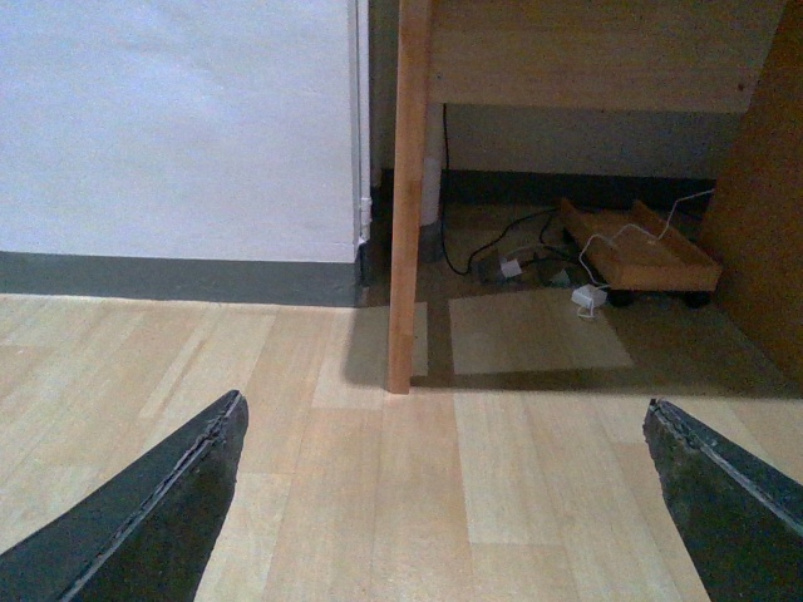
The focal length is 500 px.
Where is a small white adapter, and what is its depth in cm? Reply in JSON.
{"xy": [590, 297], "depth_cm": 114.0}
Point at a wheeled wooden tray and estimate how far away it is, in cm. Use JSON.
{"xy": [640, 262], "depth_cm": 114.6}
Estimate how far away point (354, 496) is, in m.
0.711
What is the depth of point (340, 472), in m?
0.748
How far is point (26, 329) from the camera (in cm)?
100.0
